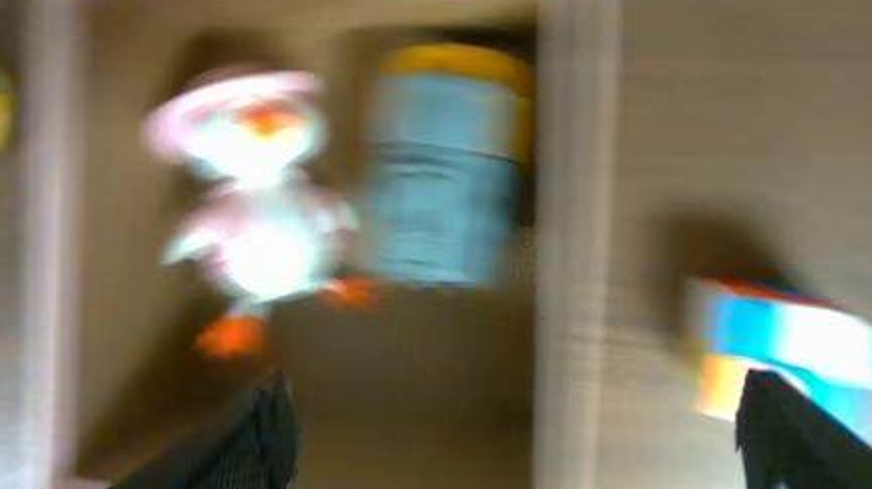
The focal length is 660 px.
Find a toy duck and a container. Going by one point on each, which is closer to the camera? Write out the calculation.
Toy duck: at (240, 129), depth ≈ 26.9 cm
Container: at (442, 381), depth ≈ 31.4 cm
Compare the depths: 26.9 < 31.4
Closer: toy duck
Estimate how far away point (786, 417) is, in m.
0.078
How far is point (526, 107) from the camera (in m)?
0.264
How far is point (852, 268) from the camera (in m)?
0.300
